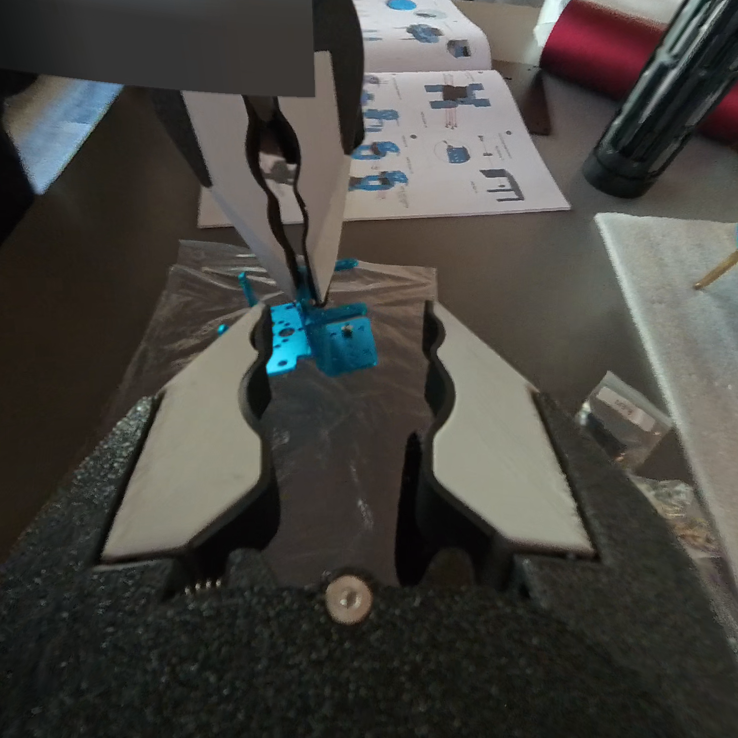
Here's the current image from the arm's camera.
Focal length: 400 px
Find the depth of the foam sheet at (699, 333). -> 26.2cm
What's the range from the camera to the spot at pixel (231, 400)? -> 8.9cm
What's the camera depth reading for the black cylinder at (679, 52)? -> 25.2cm
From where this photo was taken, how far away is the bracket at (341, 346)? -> 17.9cm
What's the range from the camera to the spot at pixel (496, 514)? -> 6.9cm
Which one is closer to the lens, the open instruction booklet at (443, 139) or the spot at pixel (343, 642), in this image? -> The spot at pixel (343, 642)
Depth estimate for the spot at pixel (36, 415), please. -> 20.4cm
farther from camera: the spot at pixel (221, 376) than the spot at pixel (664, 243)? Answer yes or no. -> No
